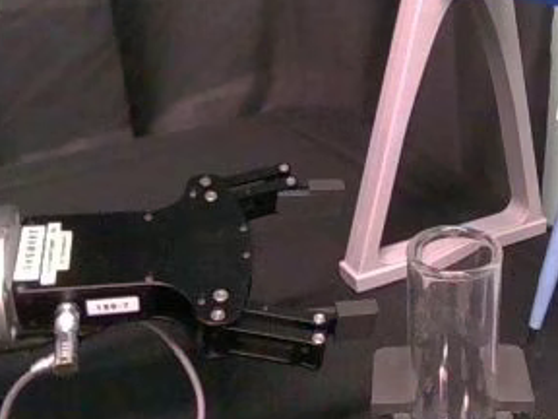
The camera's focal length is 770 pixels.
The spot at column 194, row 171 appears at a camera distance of 70.8 centimeters.
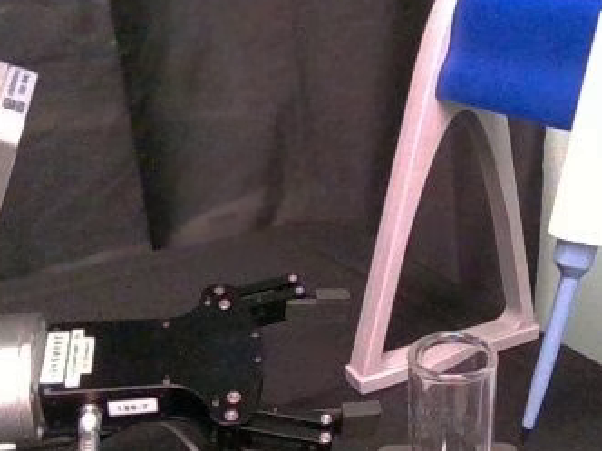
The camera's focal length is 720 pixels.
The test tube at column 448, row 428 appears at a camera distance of 13.8 centimeters.
